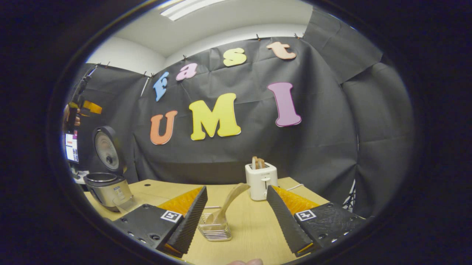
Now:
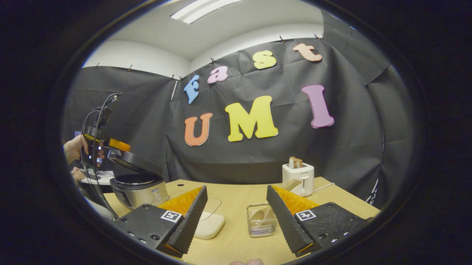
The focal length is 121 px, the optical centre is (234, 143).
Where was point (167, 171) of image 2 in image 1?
[136, 170]
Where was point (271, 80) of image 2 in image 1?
[239, 77]
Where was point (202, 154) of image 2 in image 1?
[166, 153]
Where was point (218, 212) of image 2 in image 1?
hidden
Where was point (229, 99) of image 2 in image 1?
[194, 96]
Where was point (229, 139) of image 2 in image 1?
[192, 137]
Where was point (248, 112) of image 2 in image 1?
[211, 110]
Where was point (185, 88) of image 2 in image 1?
[154, 85]
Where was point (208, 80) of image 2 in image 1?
[177, 77]
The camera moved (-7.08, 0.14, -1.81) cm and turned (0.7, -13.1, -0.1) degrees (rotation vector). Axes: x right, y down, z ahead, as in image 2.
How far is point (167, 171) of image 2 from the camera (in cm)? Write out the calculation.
In image 1: (136, 170)
Lens distortion: too large to triangulate
Depth by eye: about 115.1 cm
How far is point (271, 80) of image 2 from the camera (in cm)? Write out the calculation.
In image 1: (239, 77)
Lens distortion: too large to triangulate
Depth by eye: about 74.1 cm
